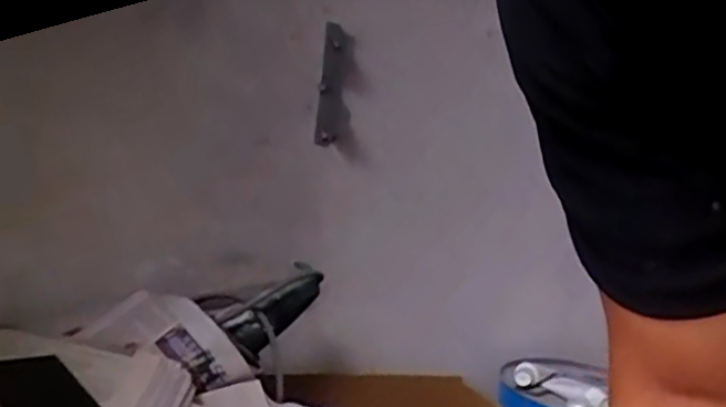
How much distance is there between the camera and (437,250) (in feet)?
3.906

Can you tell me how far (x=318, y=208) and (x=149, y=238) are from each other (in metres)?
0.255

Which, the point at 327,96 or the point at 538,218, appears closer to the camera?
the point at 327,96

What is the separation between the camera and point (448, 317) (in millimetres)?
1201

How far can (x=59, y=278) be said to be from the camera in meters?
0.806

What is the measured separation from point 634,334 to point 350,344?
79.8cm

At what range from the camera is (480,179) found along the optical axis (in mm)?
1223

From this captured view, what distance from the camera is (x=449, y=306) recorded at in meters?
1.204

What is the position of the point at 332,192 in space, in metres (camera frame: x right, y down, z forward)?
(-0.045, -0.015, 1.077)

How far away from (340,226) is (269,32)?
296 millimetres

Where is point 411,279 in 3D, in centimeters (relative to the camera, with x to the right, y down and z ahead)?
(7.7, 12.1, 117.2)

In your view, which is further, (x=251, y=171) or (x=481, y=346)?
(x=481, y=346)

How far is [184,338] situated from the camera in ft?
2.621

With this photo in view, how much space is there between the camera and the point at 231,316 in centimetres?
86.4

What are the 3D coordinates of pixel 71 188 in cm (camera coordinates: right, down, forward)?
(-25.5, -1.3, 64.2)

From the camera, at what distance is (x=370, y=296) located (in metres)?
1.125

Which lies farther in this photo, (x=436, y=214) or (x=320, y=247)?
(x=436, y=214)

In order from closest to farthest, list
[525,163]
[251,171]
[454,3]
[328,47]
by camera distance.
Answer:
[251,171] → [328,47] → [454,3] → [525,163]

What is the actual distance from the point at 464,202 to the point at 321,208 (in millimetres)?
273

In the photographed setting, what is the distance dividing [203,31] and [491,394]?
766 mm

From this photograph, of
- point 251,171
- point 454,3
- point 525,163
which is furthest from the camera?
point 525,163

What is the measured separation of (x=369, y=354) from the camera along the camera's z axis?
1.115m
